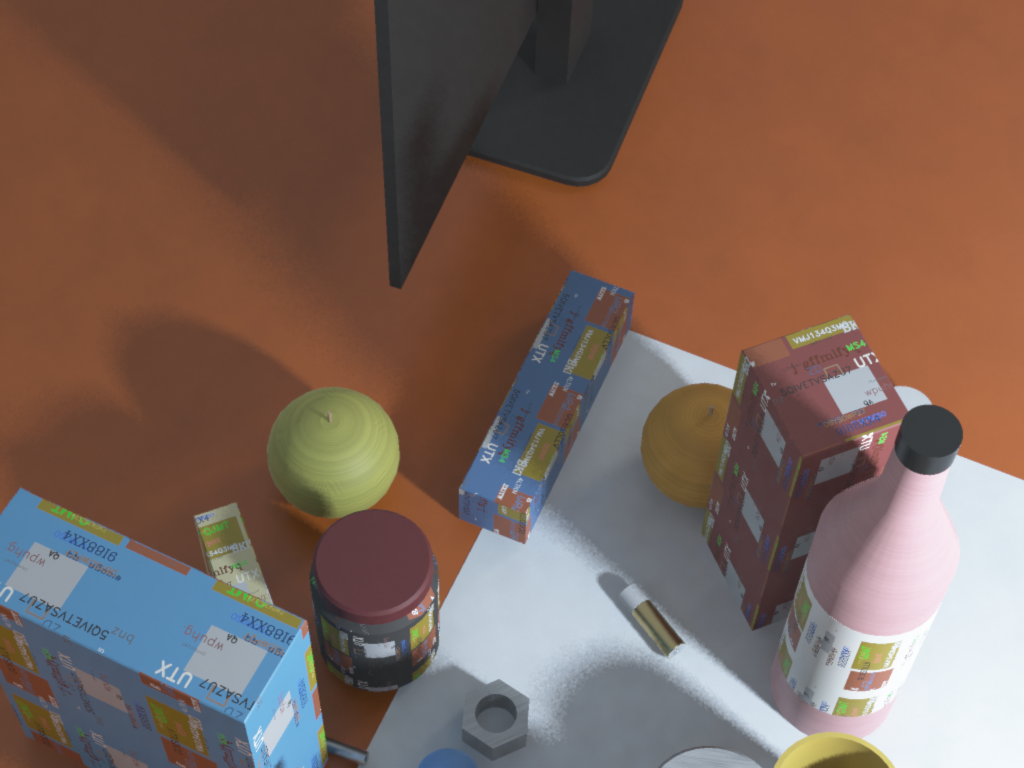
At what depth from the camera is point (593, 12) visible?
4.841 feet

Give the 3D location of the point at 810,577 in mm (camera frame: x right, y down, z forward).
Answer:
(162, 105, 1060)

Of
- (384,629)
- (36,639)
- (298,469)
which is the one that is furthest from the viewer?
(298,469)

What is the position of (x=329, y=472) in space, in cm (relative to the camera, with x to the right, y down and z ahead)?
(-11.1, 5.4, 119.2)

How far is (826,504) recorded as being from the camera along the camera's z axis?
43.15 inches

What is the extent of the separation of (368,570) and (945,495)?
0.397 m

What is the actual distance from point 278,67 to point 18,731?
21.28 inches

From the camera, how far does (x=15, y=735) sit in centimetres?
116.7

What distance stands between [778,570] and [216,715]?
35.7 centimetres

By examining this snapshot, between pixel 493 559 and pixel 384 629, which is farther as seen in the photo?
pixel 493 559

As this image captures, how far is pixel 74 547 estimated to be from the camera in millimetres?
1006

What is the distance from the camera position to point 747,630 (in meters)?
1.214

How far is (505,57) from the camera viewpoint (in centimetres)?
133.9

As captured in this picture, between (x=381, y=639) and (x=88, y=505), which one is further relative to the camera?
(x=88, y=505)

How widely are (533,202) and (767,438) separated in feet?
1.230

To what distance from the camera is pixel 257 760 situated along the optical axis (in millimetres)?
1004

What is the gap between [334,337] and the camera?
132.5cm

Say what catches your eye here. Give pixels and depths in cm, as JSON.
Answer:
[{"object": "box", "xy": [794, 456], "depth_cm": 104.3}]
